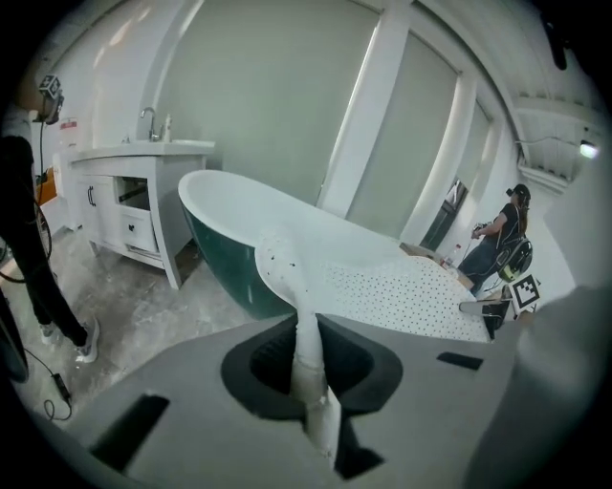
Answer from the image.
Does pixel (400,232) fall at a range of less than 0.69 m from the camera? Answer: No.
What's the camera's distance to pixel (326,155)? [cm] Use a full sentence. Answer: From the viewpoint of this photo, pixel (326,155) is 97.8 cm away.
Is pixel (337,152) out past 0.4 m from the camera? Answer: Yes.
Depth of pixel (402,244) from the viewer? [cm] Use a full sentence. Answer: Looking through the camera, pixel (402,244) is about 97.7 cm away.
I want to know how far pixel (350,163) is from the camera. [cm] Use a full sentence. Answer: Pixel (350,163) is at a depth of 90.3 cm.
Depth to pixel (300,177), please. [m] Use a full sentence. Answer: From where the picture was taken, pixel (300,177) is about 1.045 m away.
